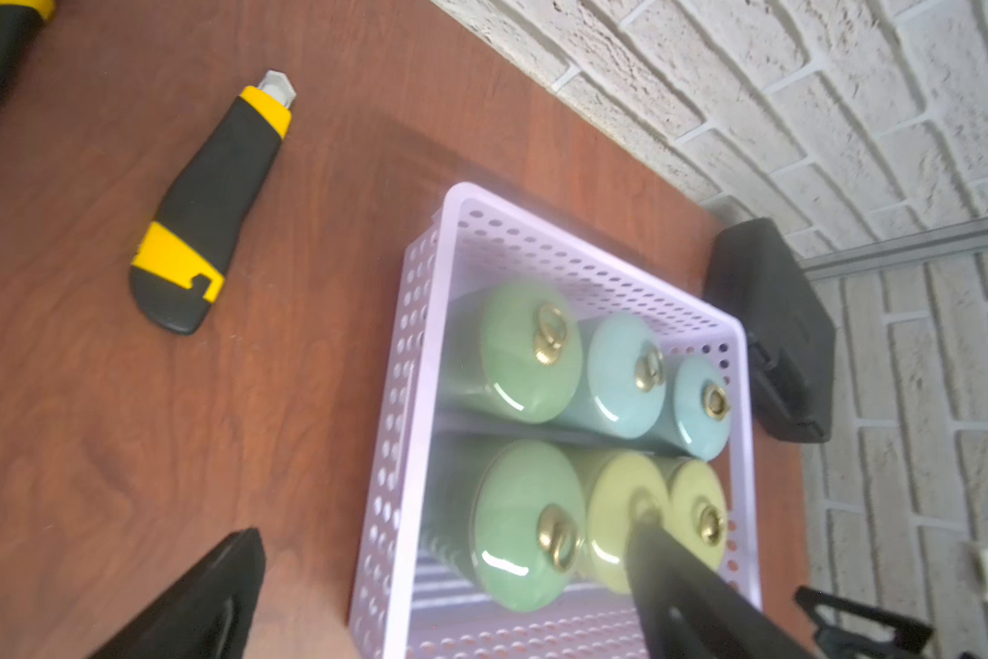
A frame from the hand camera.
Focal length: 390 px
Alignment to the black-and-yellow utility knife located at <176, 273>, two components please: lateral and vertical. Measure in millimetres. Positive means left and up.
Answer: 136, 16
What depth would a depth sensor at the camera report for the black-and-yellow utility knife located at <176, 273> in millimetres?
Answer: 197
